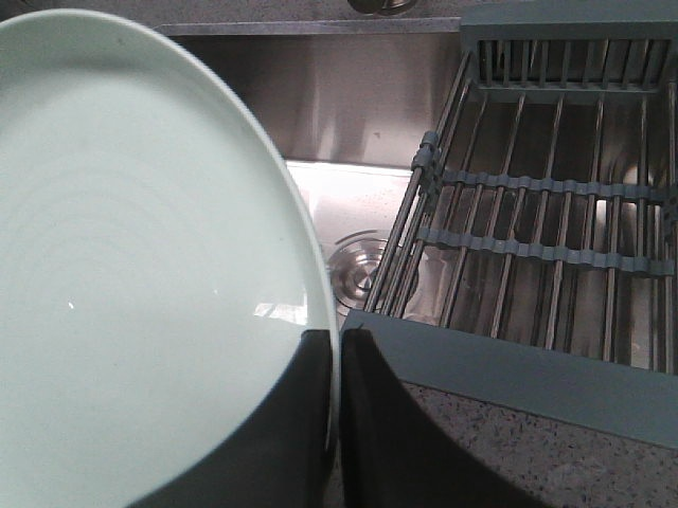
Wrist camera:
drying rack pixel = (550, 202)
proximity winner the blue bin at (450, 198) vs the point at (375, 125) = Not in view.
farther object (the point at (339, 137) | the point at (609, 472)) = point at (339, 137)
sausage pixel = No sausage in view.
